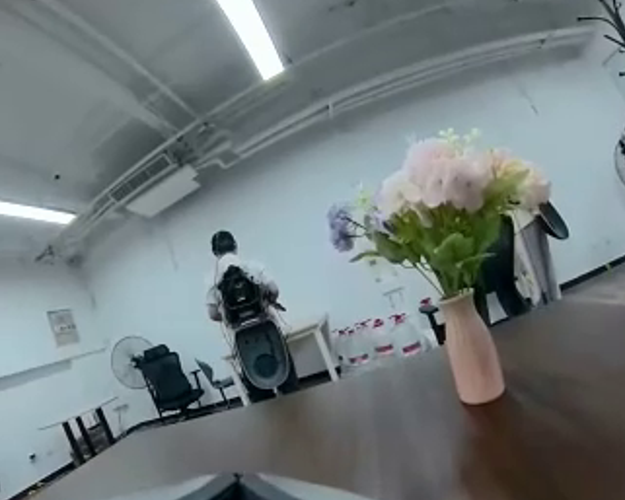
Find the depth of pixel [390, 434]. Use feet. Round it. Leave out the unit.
1
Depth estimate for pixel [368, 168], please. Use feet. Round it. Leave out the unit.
11
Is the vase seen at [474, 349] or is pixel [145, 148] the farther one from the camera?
pixel [145, 148]
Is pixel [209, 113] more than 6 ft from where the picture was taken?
Yep.
